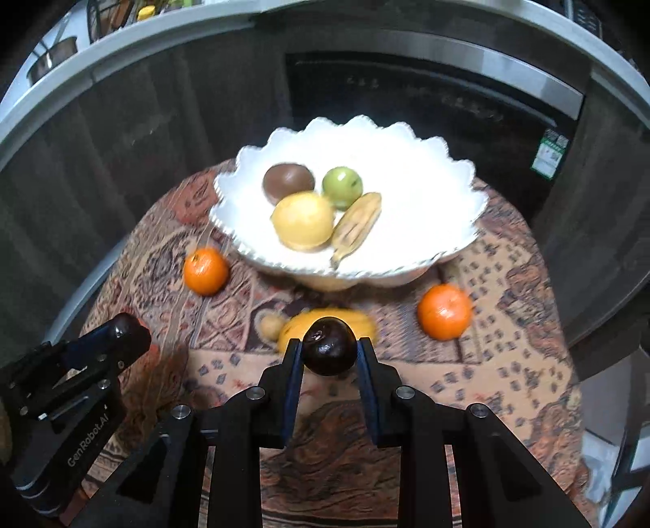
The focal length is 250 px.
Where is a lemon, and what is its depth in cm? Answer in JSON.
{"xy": [303, 221], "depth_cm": 22.0}
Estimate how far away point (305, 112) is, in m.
0.506
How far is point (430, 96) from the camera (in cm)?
32.3
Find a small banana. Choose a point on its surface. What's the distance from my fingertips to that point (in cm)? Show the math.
Where the fingertips would meet: pixel (330, 348), depth ≈ 12.9 cm
Small banana: pixel (358, 226), depth ≈ 23.7 cm
Forward = object depth - fingertip depth = 23.7 - 12.9 = 10.8 cm
Right of the fingertips ≈ 2.7 cm
Down from the fingertips ≈ -8.8 cm
Distance = √(forward² + right² + down²) = √(10.8² + 2.7² + (-8.8)²) = 14.2 cm
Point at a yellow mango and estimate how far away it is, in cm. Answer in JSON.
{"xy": [297, 329], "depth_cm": 17.8}
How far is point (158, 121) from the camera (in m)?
0.320
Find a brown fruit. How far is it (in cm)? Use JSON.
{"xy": [289, 183], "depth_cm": 26.2}
